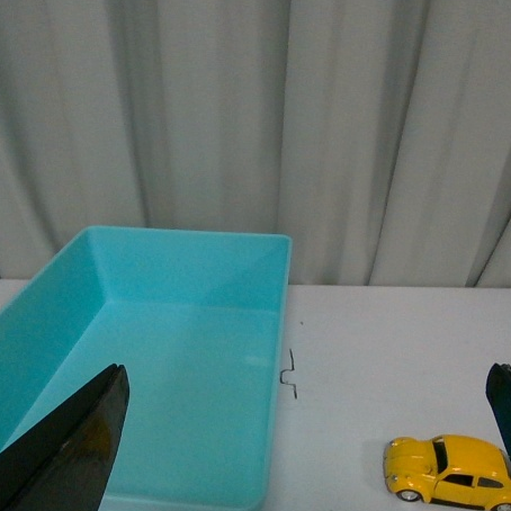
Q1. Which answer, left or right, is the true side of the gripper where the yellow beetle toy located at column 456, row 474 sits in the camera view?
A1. right

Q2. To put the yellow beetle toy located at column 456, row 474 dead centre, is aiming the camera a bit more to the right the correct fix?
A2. yes

